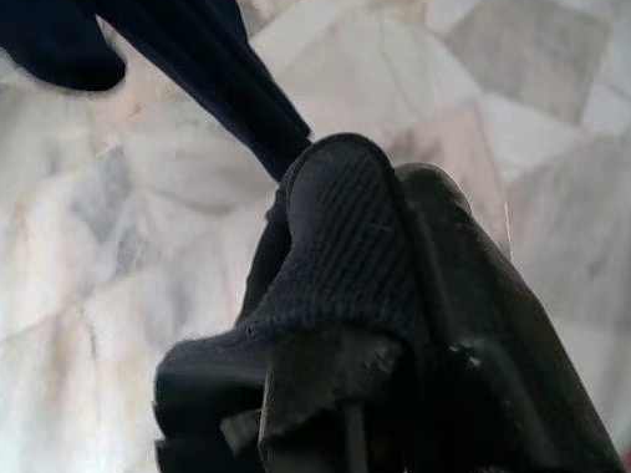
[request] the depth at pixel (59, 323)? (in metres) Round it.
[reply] I'd say 0.79 metres.
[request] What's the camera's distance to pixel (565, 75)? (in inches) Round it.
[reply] Its depth is about 33 inches.
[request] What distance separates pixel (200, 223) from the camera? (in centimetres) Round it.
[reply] The camera is 82 centimetres from pixel (200, 223).
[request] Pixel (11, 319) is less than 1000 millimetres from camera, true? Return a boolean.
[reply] True
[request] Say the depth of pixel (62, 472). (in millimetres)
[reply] 685 millimetres from the camera.
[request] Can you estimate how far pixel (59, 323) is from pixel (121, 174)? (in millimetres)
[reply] 269 millimetres
